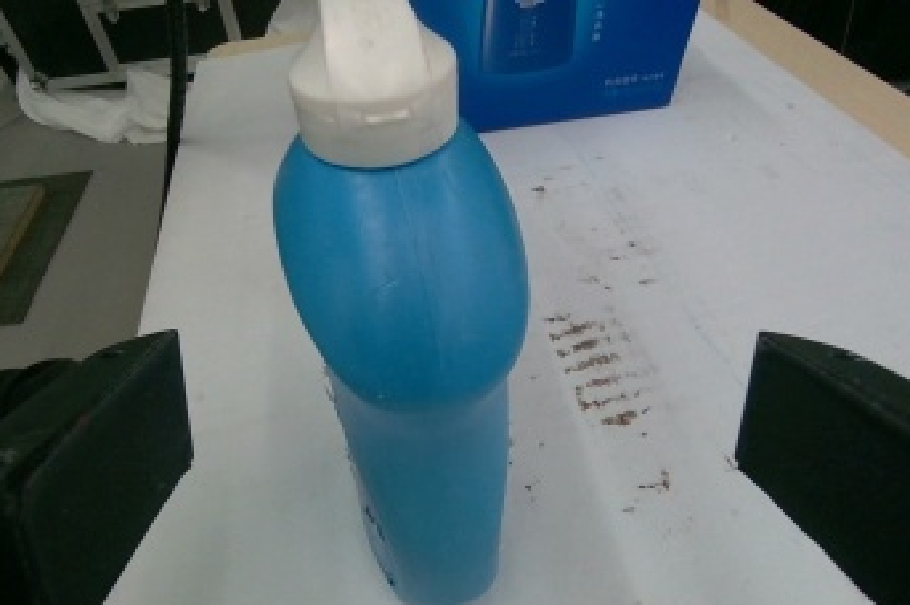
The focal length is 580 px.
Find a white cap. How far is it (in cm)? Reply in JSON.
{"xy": [375, 91], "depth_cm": 10.0}
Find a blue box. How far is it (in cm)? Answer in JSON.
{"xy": [563, 59], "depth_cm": 40.6}
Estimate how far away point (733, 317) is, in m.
0.301
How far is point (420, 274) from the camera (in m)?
0.106
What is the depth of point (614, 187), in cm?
38.3
